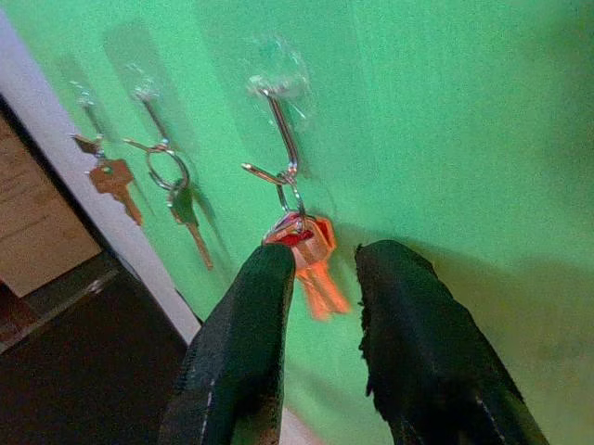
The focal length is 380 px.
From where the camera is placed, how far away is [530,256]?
0.073 m

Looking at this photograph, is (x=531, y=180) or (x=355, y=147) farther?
(x=355, y=147)

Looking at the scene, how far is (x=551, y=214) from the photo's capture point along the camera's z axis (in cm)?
6.6

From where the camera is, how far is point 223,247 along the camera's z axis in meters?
0.203

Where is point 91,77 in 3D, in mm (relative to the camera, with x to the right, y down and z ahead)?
(-109, -76, 198)

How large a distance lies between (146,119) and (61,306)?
60.9 centimetres

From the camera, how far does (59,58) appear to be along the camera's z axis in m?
0.226

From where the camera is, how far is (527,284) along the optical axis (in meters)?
0.078

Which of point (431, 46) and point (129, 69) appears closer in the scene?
point (431, 46)

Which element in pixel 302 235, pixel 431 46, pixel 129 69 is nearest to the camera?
pixel 431 46

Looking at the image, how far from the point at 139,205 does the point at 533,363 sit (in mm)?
273

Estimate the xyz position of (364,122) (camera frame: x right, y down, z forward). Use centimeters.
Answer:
(1.5, -2.2, 8.4)

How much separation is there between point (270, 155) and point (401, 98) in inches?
2.02

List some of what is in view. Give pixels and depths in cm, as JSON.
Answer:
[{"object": "keys", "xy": [311, 256], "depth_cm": 12.1}]

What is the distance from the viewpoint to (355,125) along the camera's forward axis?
0.282 feet

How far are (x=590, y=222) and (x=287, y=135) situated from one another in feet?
0.230

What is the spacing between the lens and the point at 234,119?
11.9 centimetres

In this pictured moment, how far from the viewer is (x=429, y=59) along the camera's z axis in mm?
65
